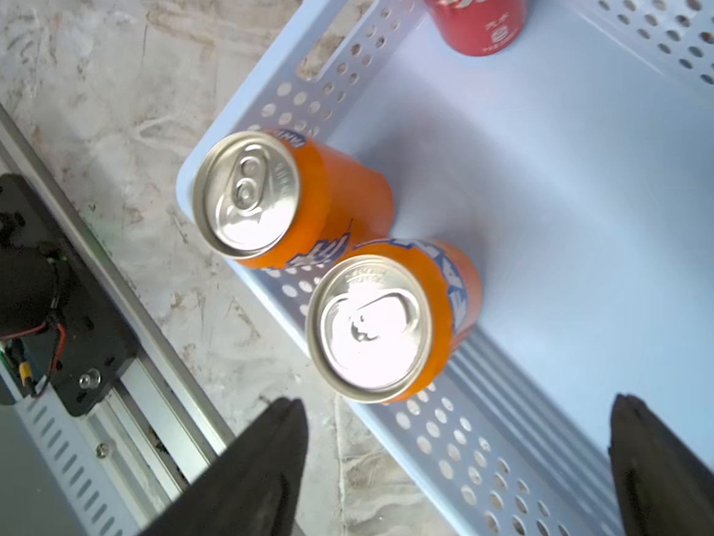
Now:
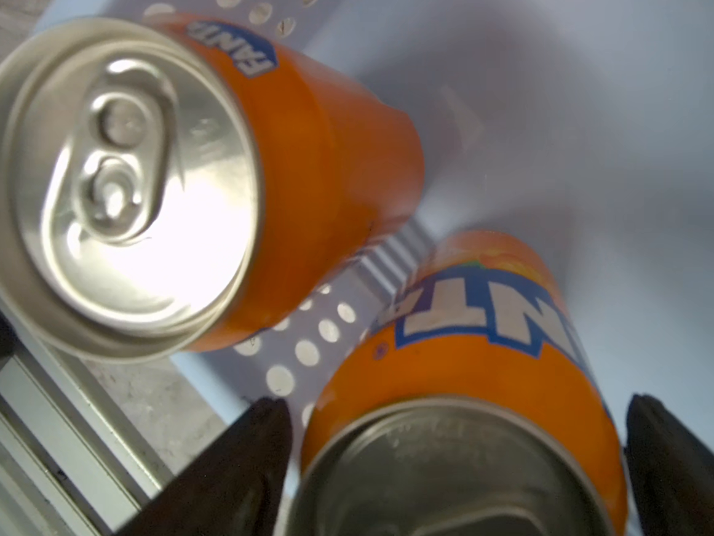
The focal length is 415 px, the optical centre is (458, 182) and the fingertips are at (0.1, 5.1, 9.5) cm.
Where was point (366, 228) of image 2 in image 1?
[348, 225]
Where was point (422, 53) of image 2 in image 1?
[391, 139]
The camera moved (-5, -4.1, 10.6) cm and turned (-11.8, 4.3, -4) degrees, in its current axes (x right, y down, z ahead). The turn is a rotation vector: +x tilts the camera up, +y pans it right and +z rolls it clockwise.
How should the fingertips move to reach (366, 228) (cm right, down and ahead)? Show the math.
Match in image 1: (348, 225)
Lens distortion: small
With the camera's turn undone = (348, 225) rotated by (11.8, -4.3, 4) degrees = (314, 130)
Shift in y = 130 − 228 = -98 px
Pixels from centre = 130 − 182 = -52 px
Depth = (focal length × move down − pixels from centre × move ahead) / shift = (415 × (-4.1) − (-52) × 10.6) / (-98) = (-1701.5 − (-551.2)) / (-98) = -1150.3 / (-98) = 11.7 cm
Right of the camera = (x − centre x) × depth / focal length = (366 − 458) × 11.7 / 415 = -2.6 cm
Down from the camera = (y − centre y) × depth / focal length = (228 − 182) × 11.7 / 415 = 1.3 cm
Offset = (right, down, depth) − fingertips = (-2.6, 1.3, 11.7) − (0.1, 5.1, 9.5) = (-2.7, -3.8, 2.2) cm
Between the fingers? no
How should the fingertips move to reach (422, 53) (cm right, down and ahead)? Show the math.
Match in image 1: (391, 139)
Lens distortion: small
With the camera's turn undone = (391, 139) rotated by (11.8, -4.3, 4) degrees = (361, 42)
Shift in x = 361 − 422 = -61 px
Pixels from centre = 361 − 458 = -97 px
Depth = (focal length × move right − pixels from centre × move ahead) / shift = (415 × (-5) − (-97) × 10.6) / (-61) = (-2075 − (-1028.2)) / (-61) = -1046.8 / (-61) = 17.2 cm
Right of the camera ≈ -1.5 cm
Down from the camera ≈ -5.0 cm
Offset = (right, down, depth) − fingertips = (-1.5, -5.0, 17.2) − (0.1, 5.1, 9.5) = (-1.6, -10.1, 7.7) cm
Between the fingers? no
